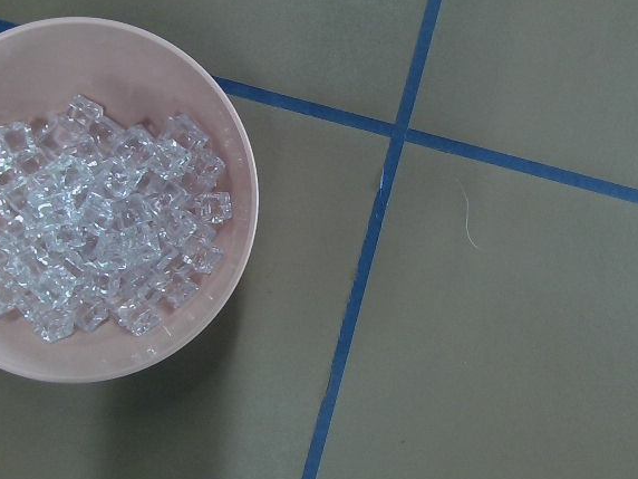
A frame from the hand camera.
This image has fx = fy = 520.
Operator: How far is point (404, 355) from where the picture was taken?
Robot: Point (404, 355) sits about 38.3 cm away.
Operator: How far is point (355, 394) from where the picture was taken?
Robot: Point (355, 394) sits about 38.2 cm away.
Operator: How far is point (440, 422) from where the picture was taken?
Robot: Point (440, 422) sits about 38.4 cm away.
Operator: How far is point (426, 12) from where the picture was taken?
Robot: Point (426, 12) sits about 38.7 cm away.
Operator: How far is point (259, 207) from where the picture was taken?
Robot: Point (259, 207) sits about 38.0 cm away.
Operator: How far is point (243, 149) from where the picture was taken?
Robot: Point (243, 149) sits about 28.5 cm away.
